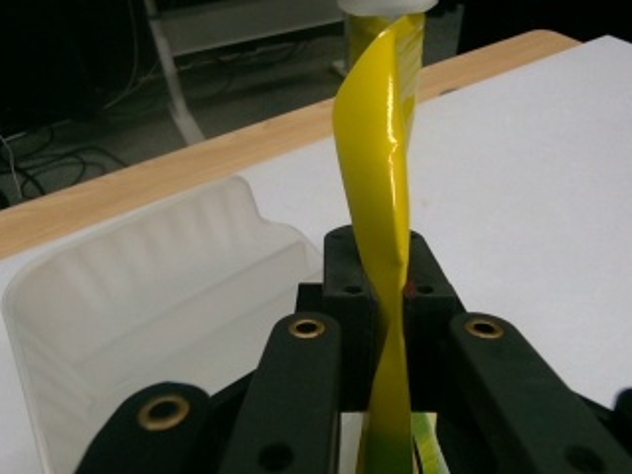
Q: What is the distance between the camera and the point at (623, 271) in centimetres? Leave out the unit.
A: 29.0
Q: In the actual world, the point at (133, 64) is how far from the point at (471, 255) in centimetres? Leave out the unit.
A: 157.5
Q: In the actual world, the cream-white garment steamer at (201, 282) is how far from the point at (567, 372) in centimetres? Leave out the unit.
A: not in view
